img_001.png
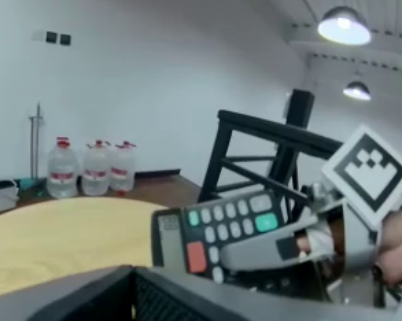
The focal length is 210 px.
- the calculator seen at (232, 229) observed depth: 0.22 m
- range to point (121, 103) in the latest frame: 1.85 m
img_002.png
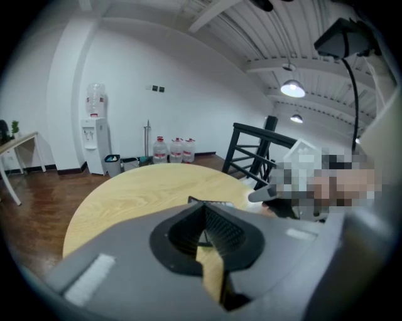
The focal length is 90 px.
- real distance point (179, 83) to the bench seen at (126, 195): 1.92 m
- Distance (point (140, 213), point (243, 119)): 3.37 m
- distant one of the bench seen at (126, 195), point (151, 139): point (151, 139)
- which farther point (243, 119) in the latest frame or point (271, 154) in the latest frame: point (271, 154) in the latest frame
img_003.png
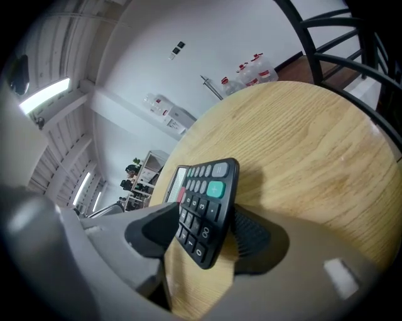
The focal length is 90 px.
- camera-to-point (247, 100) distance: 0.18 m
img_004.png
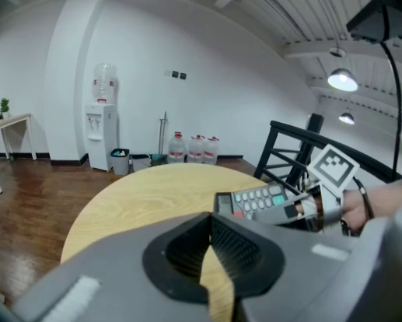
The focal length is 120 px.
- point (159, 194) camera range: 0.27 m
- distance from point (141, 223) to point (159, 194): 0.09 m
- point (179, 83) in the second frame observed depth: 1.44 m
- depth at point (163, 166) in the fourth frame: 0.39 m
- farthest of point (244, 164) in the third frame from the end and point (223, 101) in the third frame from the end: point (244, 164) in the third frame from the end
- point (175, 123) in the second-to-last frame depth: 1.53 m
